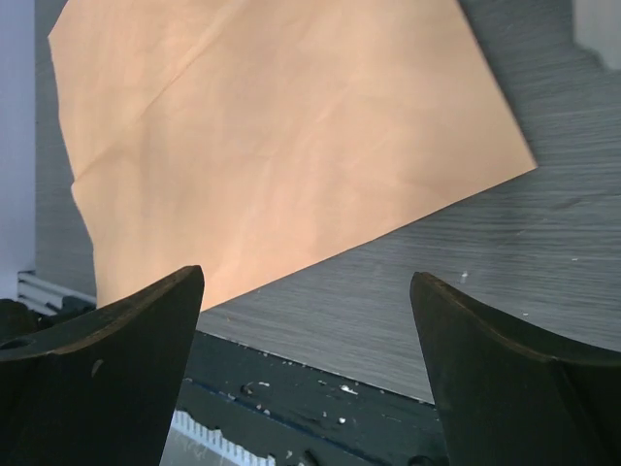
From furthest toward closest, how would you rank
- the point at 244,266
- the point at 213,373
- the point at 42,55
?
the point at 42,55
the point at 213,373
the point at 244,266

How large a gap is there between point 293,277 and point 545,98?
231 millimetres

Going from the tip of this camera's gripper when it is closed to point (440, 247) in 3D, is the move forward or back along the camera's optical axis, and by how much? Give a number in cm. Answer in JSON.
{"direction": "forward", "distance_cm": 11.9}

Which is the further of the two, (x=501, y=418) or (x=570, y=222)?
(x=570, y=222)

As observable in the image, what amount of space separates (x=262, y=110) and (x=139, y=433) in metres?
0.31

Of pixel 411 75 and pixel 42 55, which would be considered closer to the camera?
pixel 411 75

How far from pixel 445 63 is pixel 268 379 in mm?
309

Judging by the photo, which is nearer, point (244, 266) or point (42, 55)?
point (244, 266)

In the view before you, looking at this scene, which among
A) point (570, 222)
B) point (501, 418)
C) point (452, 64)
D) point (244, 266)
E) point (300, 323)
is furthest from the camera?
point (244, 266)

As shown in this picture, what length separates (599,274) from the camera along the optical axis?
0.712ft

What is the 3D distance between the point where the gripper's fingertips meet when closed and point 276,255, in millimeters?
206

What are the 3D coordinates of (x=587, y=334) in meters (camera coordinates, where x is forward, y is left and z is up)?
(0.221, -0.162, -0.060)

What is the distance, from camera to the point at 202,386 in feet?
1.38

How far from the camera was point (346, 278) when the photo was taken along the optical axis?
0.31 metres

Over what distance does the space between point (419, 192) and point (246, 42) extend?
22.9 cm

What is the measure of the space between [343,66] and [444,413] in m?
0.27

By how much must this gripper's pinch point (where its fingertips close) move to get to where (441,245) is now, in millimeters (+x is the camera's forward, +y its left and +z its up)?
(118, -94, 9)

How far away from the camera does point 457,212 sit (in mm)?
261

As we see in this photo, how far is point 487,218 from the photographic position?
0.820 feet

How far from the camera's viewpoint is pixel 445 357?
0.364 feet

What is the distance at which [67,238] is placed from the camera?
60.6 cm

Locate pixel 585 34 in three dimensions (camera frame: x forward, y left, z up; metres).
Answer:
(0.214, -0.155, 0.113)

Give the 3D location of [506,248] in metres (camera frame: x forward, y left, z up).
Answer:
(0.244, -0.125, -0.010)

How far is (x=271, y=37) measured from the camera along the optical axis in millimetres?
348

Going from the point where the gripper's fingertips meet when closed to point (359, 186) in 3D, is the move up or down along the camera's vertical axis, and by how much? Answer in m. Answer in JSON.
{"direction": "up", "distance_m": 0.054}

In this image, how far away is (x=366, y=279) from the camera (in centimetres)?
30.2
